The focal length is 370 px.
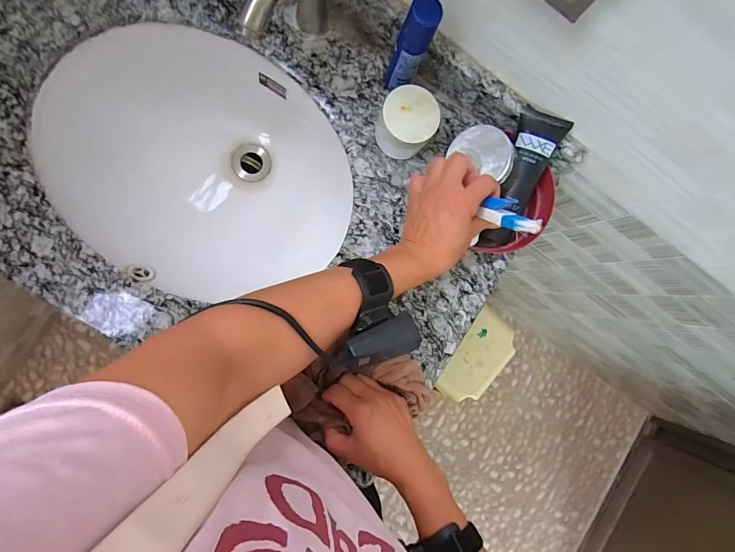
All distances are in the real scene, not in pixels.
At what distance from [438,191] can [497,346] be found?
2.750 ft

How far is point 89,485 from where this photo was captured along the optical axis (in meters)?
0.141

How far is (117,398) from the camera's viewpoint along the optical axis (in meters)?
0.174

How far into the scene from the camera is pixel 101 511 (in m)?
0.141

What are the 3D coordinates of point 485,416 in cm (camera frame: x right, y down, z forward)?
(43.5, 51.7, 136.5)

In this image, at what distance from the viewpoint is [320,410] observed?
41.0cm

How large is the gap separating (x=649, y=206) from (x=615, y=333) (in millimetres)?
580

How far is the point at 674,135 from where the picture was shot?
37.1cm

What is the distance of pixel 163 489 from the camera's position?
0.556ft

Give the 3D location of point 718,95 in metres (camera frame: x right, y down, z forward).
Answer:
(0.299, -0.153, 0.316)

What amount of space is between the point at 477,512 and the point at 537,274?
104.2 cm

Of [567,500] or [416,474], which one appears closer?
[416,474]

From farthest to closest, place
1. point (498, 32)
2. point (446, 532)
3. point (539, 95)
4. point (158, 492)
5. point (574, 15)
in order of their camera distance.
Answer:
point (539, 95), point (498, 32), point (446, 532), point (574, 15), point (158, 492)

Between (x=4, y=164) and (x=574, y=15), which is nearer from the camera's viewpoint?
(x=574, y=15)

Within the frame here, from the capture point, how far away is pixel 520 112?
440mm

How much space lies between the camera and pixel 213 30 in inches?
17.93

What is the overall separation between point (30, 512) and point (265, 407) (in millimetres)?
158

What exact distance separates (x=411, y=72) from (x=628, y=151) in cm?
26.3

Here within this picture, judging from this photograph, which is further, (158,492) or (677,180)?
(677,180)

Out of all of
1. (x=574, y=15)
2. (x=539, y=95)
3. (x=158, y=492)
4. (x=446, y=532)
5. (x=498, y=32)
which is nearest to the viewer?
(x=158, y=492)

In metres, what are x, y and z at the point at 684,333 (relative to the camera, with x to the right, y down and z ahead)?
(0.630, 0.115, 0.739)

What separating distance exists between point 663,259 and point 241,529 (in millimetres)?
651

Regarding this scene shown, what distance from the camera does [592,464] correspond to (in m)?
1.462
